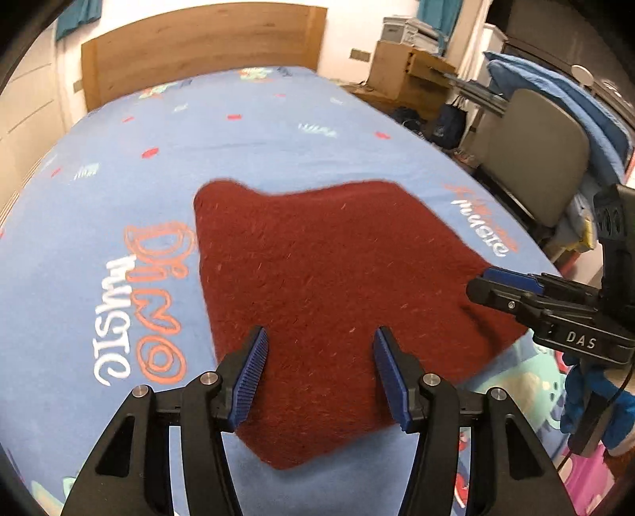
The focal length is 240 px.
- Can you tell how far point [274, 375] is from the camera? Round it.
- ~5 inches.
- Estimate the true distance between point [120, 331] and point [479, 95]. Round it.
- ~65 inches.
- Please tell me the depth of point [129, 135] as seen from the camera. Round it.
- ~17 inches.
